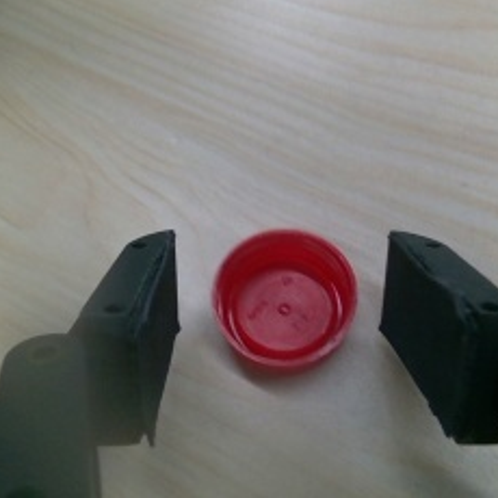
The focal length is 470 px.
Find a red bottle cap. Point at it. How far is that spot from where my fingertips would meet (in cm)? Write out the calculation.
Where the fingertips would meet: pixel (278, 265), depth ≈ 11.2 cm
Red bottle cap: pixel (284, 297), depth ≈ 10.0 cm
Ahead = object depth − fingertip depth = 10.0 − 11.2 = -1.2 cm
Right of the fingertips ≈ 0.0 cm
Down from the fingertips ≈ 0.6 cm
Total distance = √(ahead² + right² + down²) = √((-1.2)² + 0.0² + 0.6²) = 1.3 cm
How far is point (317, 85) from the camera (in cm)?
15.4
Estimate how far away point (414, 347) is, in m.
0.082
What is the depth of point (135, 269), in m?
0.083
